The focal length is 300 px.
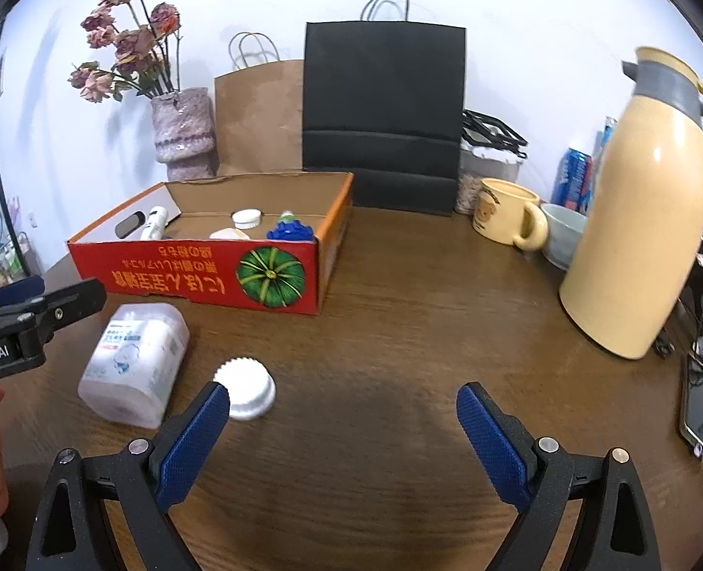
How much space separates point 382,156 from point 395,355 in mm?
333

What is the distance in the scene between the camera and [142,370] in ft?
0.456

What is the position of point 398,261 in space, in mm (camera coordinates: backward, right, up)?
(-329, 53, 27)

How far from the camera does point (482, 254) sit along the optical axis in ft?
1.151

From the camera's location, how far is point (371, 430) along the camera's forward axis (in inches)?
6.32

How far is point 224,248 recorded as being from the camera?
0.212 meters

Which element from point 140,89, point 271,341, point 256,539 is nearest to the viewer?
point 256,539

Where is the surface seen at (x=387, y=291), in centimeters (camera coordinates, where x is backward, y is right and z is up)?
(-27.9, 3.4, -0.5)

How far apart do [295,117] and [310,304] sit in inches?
15.17

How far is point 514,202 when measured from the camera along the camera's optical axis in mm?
348

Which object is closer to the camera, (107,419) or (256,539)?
(256,539)

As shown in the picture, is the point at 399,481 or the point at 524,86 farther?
the point at 524,86

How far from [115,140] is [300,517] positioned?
3.120 feet

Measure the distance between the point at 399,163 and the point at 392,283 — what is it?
23.7 cm

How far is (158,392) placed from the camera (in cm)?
14.5

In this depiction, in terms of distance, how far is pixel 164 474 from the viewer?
5.3 cm

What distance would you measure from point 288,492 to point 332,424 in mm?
51

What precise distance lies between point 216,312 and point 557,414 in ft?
0.960

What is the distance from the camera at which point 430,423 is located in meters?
0.164

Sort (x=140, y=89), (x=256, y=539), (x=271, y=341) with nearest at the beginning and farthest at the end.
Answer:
1. (x=256, y=539)
2. (x=271, y=341)
3. (x=140, y=89)

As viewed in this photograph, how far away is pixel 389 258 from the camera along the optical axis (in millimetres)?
333

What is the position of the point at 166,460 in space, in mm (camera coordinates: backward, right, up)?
(-57, -49, -46)

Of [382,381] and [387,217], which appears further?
[387,217]
